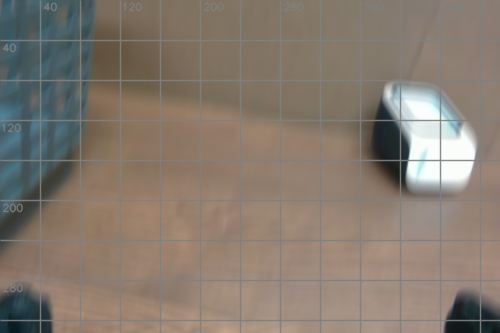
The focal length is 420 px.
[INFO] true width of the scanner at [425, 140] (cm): 12.7
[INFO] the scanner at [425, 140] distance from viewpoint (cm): 47.3
